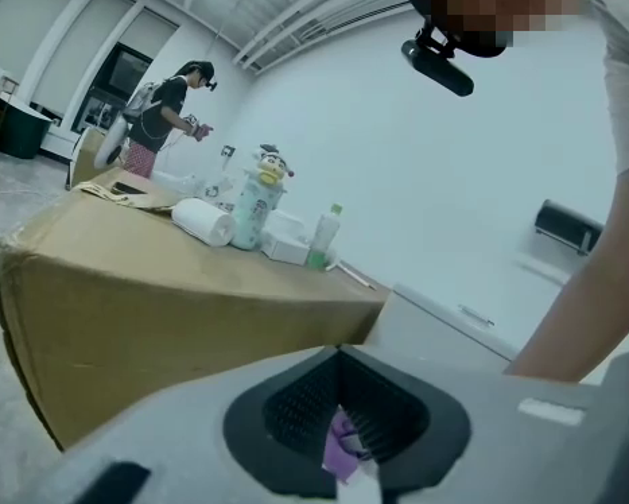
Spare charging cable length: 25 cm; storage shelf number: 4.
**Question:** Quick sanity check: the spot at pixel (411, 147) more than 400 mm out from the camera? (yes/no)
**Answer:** yes

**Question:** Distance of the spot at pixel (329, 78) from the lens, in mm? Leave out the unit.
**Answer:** 1327

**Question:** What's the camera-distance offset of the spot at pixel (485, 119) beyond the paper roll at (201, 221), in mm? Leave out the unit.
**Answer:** 195

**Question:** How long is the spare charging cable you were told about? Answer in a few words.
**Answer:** 25 cm

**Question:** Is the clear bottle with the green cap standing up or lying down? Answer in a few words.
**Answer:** Standing upright

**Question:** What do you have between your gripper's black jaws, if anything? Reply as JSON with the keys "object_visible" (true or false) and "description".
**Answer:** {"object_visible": true, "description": "something purple"}

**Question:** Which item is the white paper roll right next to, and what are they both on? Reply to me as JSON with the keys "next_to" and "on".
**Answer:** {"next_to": "light blue tumbler with a cartoon figure on top", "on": "brown cardboard-like surface"}

